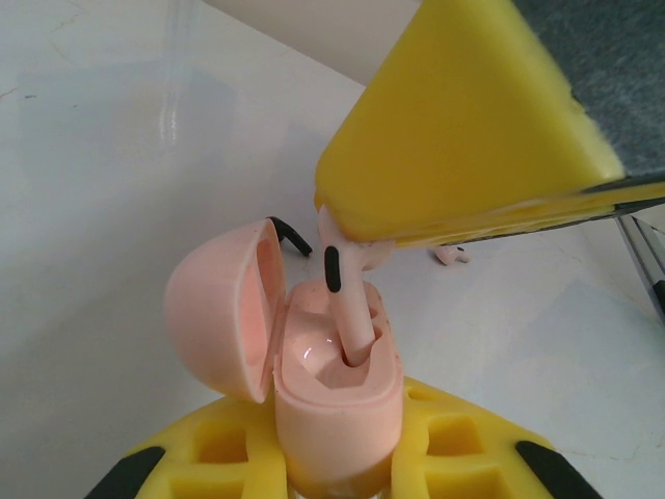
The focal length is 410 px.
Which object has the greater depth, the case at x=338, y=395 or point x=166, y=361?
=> point x=166, y=361
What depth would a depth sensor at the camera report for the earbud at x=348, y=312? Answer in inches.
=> 2.8 inches.
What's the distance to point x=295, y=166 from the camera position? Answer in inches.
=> The camera is 12.6 inches from point x=295, y=166.
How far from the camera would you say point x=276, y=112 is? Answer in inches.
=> It's about 15.3 inches away.
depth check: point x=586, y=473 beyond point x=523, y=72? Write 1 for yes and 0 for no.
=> 1
